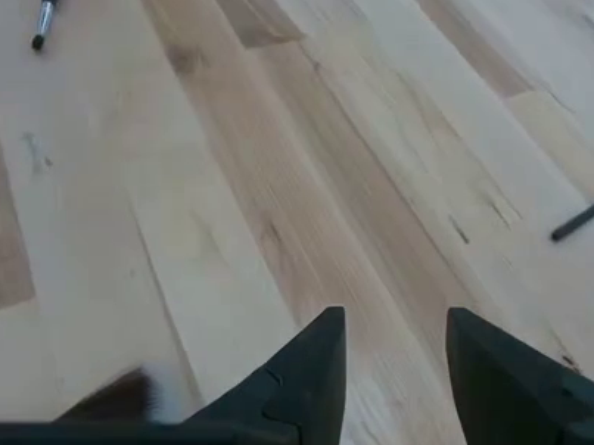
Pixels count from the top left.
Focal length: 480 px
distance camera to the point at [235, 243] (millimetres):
215
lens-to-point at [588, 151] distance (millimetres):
267
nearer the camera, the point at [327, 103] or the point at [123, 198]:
point at [123, 198]
